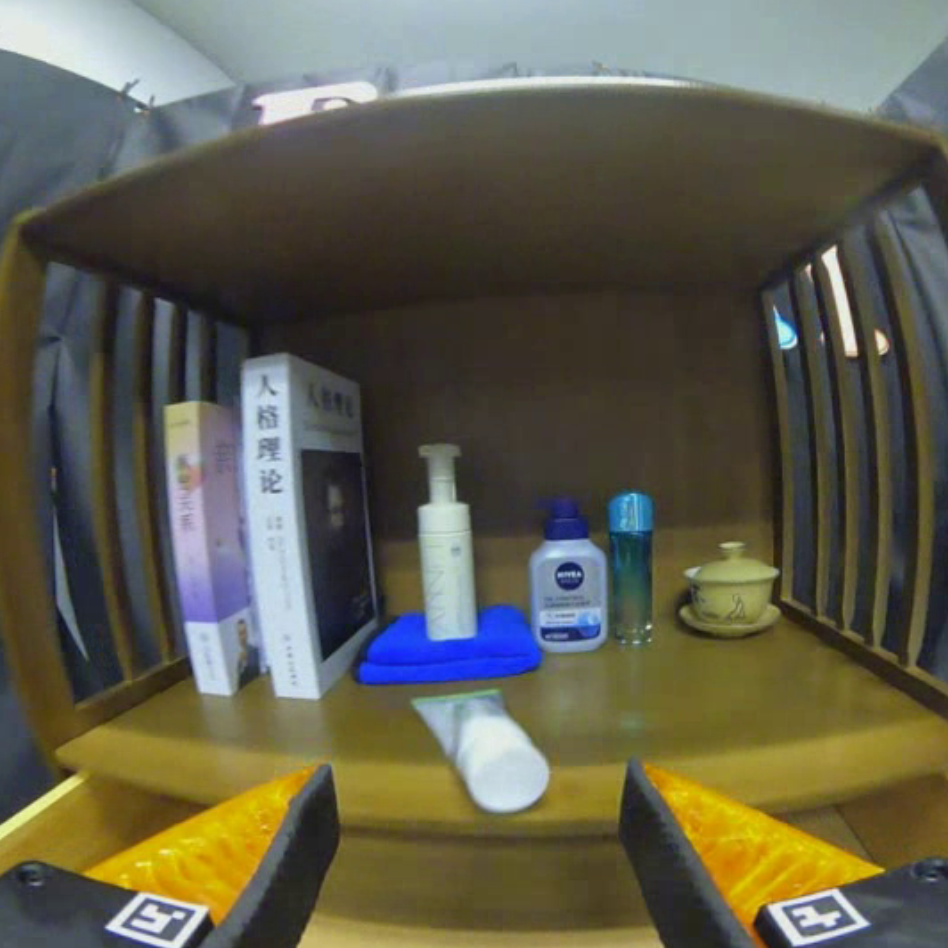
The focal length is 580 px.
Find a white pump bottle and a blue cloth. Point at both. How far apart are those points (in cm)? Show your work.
White pump bottle: pixel (446, 521), depth ≈ 46.1 cm
Blue cloth: pixel (407, 660), depth ≈ 40.5 cm
Gap in the image plane ≈ 11.8 cm
Depth gap = 46.1 - 40.5 = 5.6 cm
Distance = √(gap in the image plane² + depth gap²) = √(11.8² + 5.6²) = 13.1 cm
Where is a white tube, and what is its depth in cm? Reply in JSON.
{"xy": [494, 752], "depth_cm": 22.5}
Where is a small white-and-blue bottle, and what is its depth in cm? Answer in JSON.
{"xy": [565, 565], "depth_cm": 44.8}
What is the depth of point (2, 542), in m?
0.238
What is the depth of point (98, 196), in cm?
22.0
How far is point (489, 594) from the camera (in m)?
0.572
